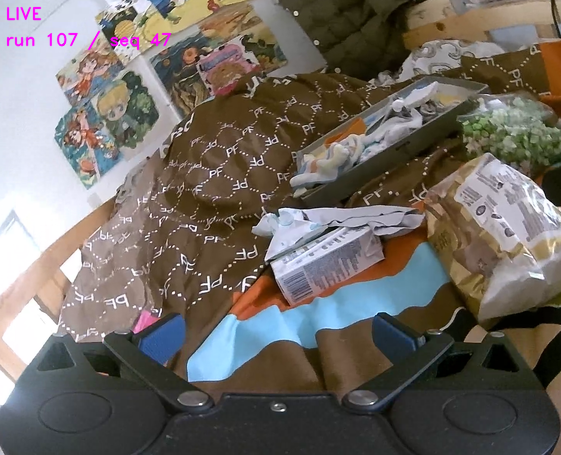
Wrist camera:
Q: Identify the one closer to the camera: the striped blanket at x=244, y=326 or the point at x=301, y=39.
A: The striped blanket at x=244, y=326
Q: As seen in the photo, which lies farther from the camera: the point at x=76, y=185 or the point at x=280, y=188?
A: The point at x=76, y=185
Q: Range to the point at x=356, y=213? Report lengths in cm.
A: 33.1 cm
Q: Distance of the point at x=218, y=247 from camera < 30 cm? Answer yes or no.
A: No
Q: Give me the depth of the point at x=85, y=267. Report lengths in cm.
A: 40.4 cm
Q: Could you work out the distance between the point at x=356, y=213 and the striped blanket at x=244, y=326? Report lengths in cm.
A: 18.3 cm
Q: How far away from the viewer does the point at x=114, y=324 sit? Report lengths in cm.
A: 26.5 cm
